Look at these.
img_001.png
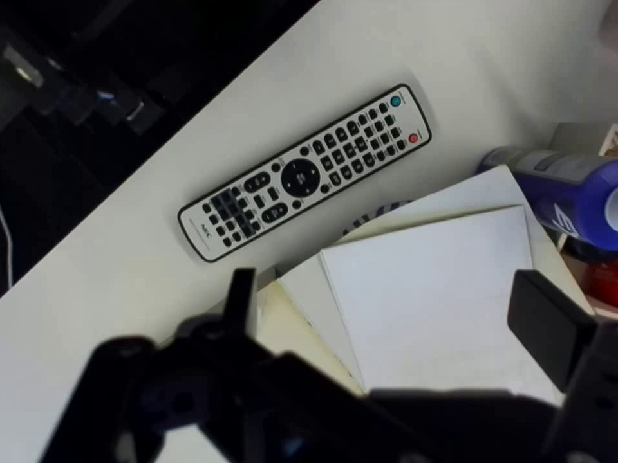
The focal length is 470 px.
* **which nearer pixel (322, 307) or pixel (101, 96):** pixel (101, 96)
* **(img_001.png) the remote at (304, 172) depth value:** 376 mm
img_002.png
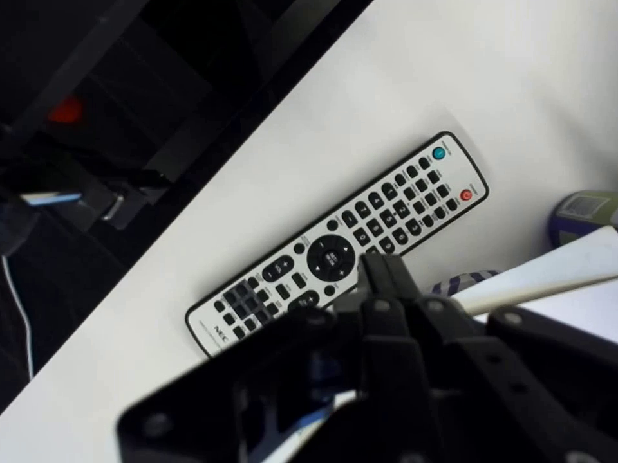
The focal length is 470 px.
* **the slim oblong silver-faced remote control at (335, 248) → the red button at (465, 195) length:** 89 mm
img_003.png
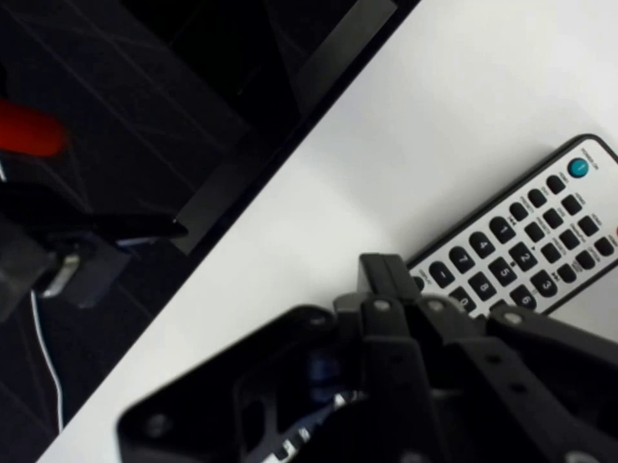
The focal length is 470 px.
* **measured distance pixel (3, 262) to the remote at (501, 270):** 181 mm
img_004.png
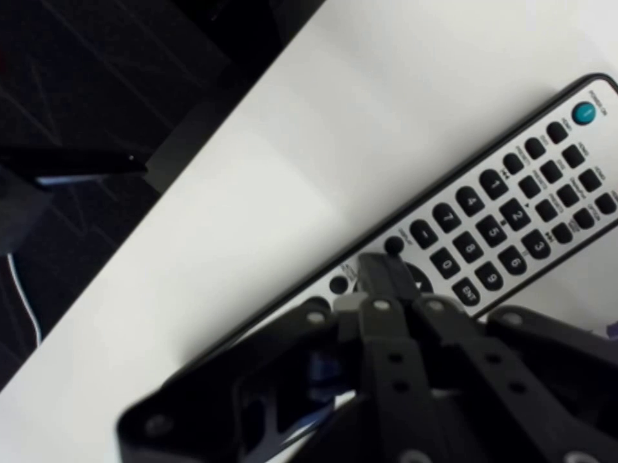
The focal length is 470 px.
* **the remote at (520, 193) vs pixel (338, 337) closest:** pixel (338, 337)
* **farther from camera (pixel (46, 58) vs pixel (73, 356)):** pixel (46, 58)
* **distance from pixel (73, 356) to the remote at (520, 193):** 195 mm
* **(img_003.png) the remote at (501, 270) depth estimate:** 204 mm
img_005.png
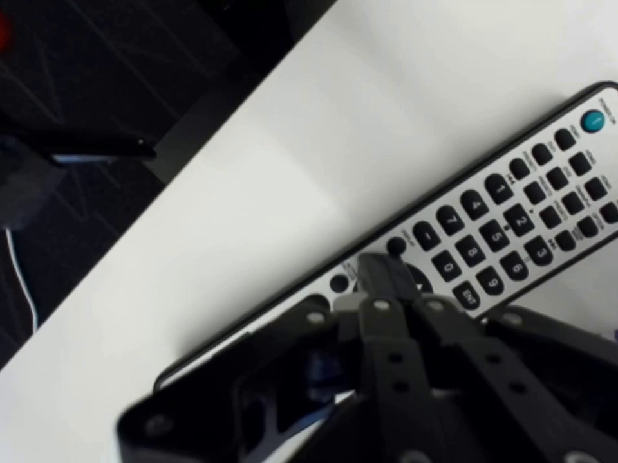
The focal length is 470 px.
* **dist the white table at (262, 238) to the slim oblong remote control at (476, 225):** 83 mm
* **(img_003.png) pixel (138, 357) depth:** 218 mm
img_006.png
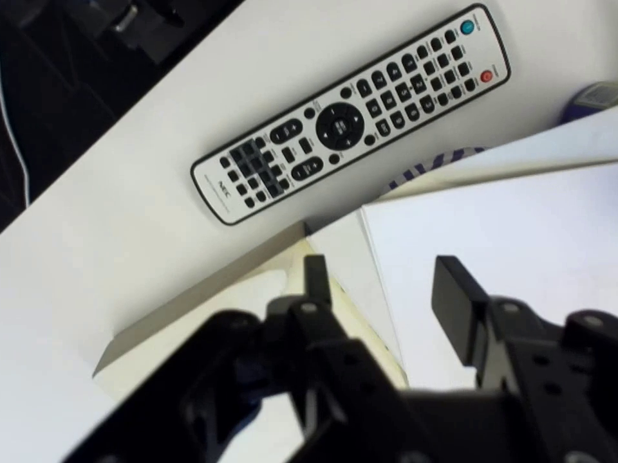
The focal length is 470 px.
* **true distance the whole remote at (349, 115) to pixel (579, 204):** 142 mm
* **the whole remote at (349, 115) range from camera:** 304 mm
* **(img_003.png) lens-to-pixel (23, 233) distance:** 111 mm
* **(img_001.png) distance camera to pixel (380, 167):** 378 mm
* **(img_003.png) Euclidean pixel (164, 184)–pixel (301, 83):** 314 mm
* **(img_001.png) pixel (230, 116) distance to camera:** 368 mm
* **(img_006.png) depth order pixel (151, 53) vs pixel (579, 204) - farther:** pixel (151, 53)
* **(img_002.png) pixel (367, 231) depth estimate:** 307 mm
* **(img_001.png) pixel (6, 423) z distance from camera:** 411 mm
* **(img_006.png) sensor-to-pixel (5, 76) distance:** 924 mm
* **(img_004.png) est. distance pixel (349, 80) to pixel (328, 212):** 51 mm
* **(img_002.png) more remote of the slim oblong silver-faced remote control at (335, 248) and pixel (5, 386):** pixel (5, 386)
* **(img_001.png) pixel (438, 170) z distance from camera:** 396 mm
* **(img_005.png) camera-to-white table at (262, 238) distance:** 191 mm
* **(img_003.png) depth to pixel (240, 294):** 215 mm
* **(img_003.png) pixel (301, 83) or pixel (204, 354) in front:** pixel (204, 354)
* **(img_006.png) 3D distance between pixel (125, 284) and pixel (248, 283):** 108 mm
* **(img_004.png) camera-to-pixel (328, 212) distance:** 190 mm
